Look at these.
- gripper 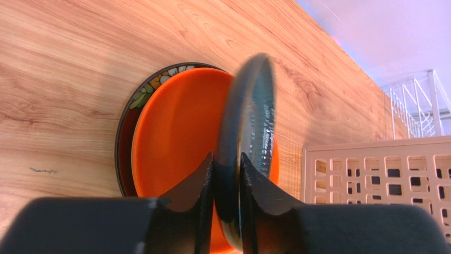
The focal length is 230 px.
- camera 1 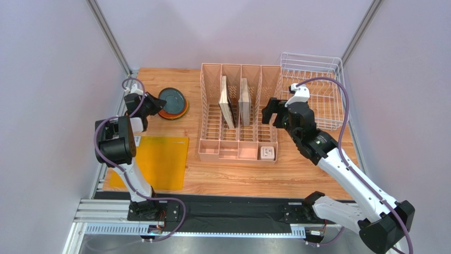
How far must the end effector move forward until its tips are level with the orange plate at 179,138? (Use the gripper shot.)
2.4 cm
